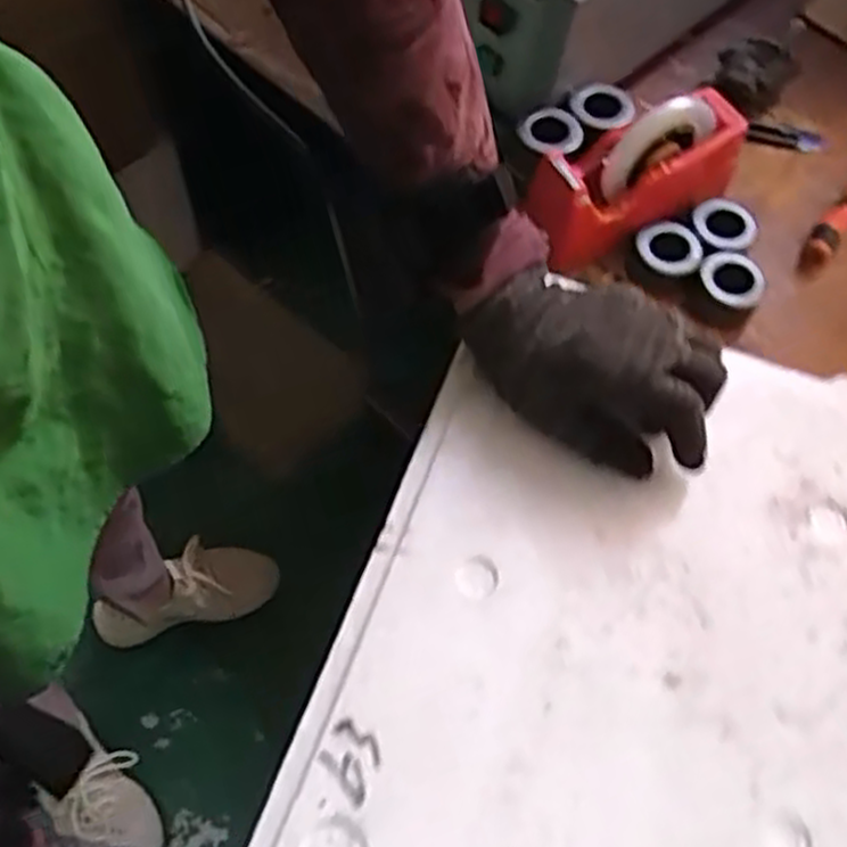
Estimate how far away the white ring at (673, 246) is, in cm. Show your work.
Edges: (634, 249), (703, 249)
Real size ~ 6.1 cm
Size in pixels = 703 - 634 = 69 px
Focal length ~ 890 px
Distance = focal length * real size / size in pixels = 890 * 6.1 / 69 = 78.7 cm
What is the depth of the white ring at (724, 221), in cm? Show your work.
Edges: (692, 223), (756, 223)
Real size ~ 6.0 cm
Size in pixels = 756 - 692 = 64 px
Distance = focal length * real size / size in pixels = 890 * 6.0 / 64 = 83.4 cm
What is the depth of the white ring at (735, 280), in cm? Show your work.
Edges: (700, 280), (765, 280)
Real size ~ 5.8 cm
Size in pixels = 765 - 700 = 65 px
Distance = focal length * real size / size in pixels = 890 * 5.8 / 65 = 79.4 cm
